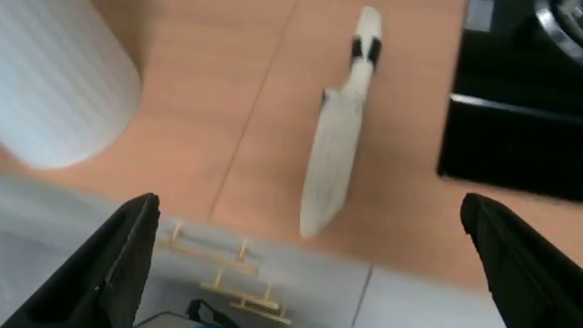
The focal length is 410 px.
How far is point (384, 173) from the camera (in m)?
0.368
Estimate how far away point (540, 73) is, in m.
0.388
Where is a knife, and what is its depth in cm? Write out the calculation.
Location: (341, 128)
Endpoints: (319, 118), (361, 128)
Span in the image = √((361 - 319)² + (128 - 118)²) = 43 px
Real span ≈ 4.1 cm
Depth = focal length × real span / span in the image = 410 × 4.1 / 43 = 39.1 cm
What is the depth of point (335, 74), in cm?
41.3
